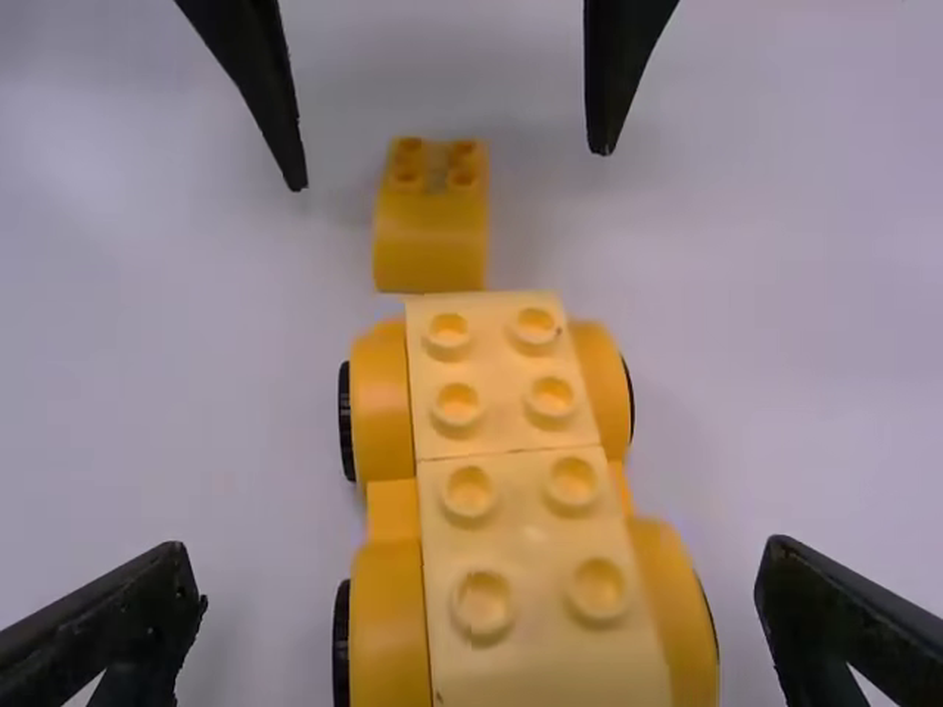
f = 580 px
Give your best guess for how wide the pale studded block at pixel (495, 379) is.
Approximately 3.1 centimeters.
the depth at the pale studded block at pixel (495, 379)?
Approximately 10.5 centimeters.
